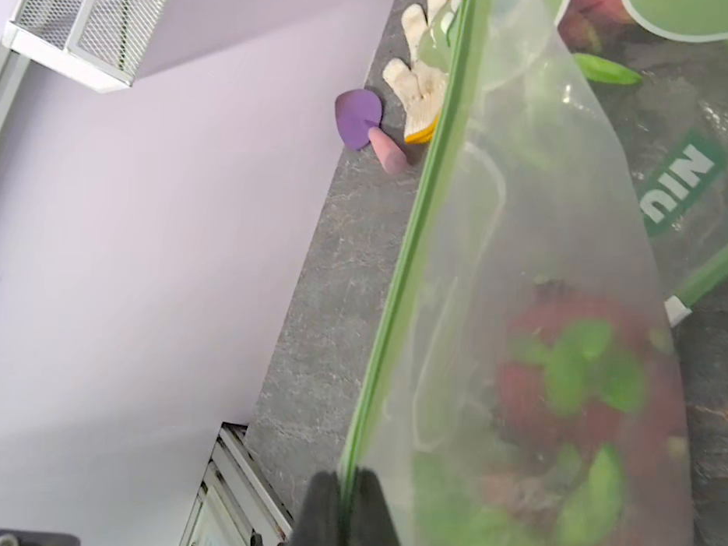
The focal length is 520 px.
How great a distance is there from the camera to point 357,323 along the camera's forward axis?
56.2 cm

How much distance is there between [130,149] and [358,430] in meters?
0.588

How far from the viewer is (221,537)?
0.655 meters

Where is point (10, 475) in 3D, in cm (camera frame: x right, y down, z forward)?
(-40.3, 21.0, 60.1)

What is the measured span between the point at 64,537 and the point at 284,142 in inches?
22.70

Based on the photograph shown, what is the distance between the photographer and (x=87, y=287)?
0.600m

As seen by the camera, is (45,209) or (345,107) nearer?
(45,209)

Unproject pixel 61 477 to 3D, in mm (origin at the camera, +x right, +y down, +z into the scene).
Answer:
(-359, 221, 631)

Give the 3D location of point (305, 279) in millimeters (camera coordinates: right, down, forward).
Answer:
(-75, 3, 663)

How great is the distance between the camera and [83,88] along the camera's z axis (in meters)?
0.553

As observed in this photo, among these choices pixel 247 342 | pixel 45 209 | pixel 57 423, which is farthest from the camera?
pixel 247 342

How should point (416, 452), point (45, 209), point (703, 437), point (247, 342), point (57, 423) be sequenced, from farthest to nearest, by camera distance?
1. point (247, 342)
2. point (57, 423)
3. point (45, 209)
4. point (703, 437)
5. point (416, 452)

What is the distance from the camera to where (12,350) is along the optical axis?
57.3cm

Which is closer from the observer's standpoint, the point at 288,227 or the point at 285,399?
the point at 285,399

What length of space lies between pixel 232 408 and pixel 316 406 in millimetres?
199

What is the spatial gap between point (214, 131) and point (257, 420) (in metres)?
0.341

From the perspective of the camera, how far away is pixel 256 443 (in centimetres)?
65.1

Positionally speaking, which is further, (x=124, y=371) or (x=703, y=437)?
(x=124, y=371)

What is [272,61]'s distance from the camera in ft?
2.172

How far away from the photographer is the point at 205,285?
67.2cm

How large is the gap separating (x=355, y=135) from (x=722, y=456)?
1.552ft

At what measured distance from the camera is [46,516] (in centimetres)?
63.3

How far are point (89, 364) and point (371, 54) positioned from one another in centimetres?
53.4
